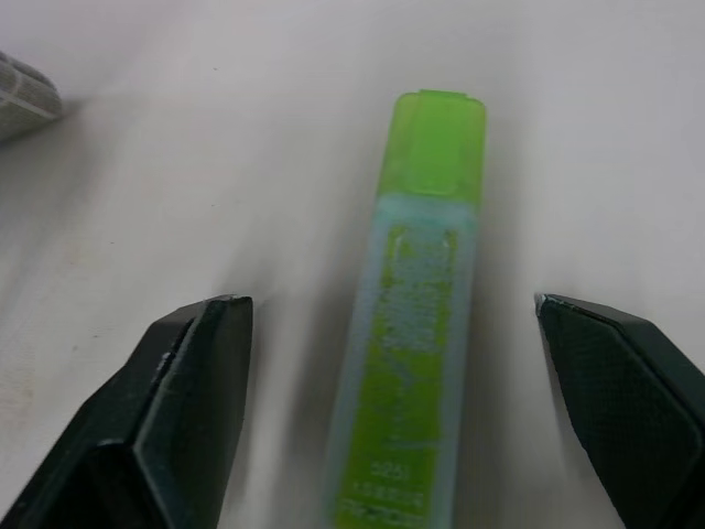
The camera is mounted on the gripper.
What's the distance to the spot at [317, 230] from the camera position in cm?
around 11cm
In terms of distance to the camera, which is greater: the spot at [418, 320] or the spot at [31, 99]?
the spot at [31, 99]
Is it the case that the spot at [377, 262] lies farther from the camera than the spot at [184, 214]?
no
